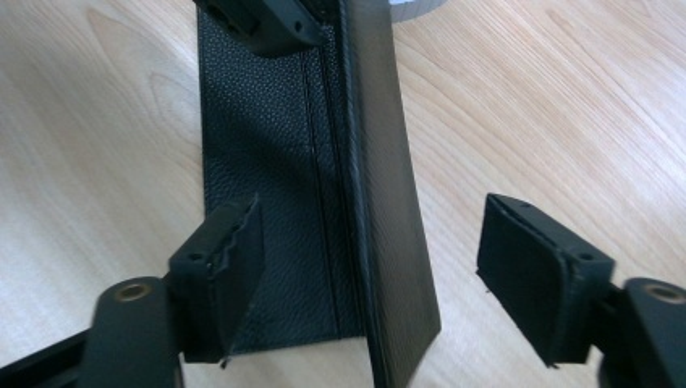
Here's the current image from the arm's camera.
Prompt: Is distance camera to the table at x=567, y=97 smaller than 0.091 meters?
A) No B) Yes
Response: A

Prompt: nearer the camera? the surface at x=507, y=264 or the surface at x=610, y=175
A) the surface at x=507, y=264 B) the surface at x=610, y=175
Response: A

Prompt: How far into the scene is the surface at x=421, y=20, counting from the camera?
A) 0.08 meters B) 0.13 meters C) 0.22 meters
Response: C

Prompt: Is the surface at x=97, y=244 at less than 0.4 meters from the camera?
A) No B) Yes
Response: B

